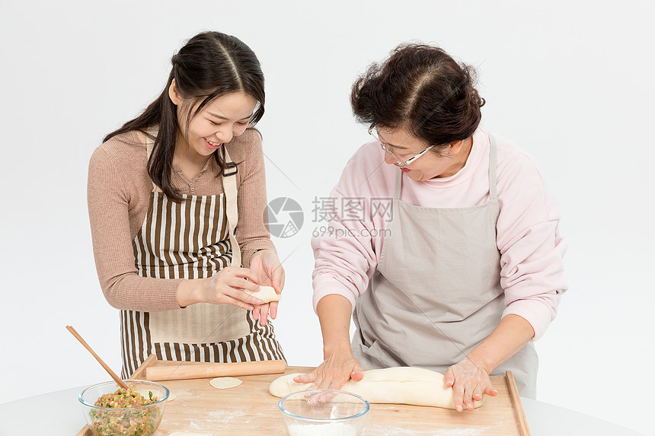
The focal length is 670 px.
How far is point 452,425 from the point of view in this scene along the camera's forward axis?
1.47m

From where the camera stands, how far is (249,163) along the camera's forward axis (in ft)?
6.96

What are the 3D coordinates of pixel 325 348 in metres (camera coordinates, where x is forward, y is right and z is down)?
(1.75, 0.00, 0.34)

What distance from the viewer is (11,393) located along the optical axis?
3.19 meters

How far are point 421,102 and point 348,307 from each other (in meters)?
0.59

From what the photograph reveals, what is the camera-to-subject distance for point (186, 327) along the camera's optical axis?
2.11 m

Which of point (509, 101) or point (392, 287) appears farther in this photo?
point (509, 101)

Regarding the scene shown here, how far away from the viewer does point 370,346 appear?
6.68 ft

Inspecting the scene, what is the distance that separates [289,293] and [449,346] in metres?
2.19

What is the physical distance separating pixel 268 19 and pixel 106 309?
1.94 m

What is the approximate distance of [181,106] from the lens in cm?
187

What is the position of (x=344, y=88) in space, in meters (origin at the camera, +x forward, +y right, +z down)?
(3.40, 0.09, -0.65)

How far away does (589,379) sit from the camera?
11.2 feet

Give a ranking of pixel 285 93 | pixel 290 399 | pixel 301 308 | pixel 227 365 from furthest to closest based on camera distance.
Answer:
1. pixel 301 308
2. pixel 285 93
3. pixel 227 365
4. pixel 290 399

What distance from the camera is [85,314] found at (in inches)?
154

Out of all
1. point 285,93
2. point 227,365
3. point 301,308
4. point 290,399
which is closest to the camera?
point 290,399

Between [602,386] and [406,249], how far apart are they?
195 centimetres

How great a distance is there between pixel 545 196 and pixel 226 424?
40.4 inches

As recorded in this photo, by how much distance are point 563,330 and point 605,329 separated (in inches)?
8.8

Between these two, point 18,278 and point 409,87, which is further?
point 18,278

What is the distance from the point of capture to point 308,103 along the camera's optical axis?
127 inches

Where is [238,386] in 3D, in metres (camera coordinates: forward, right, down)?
(1.66, -0.22, 0.41)

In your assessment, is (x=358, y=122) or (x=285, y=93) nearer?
(x=358, y=122)
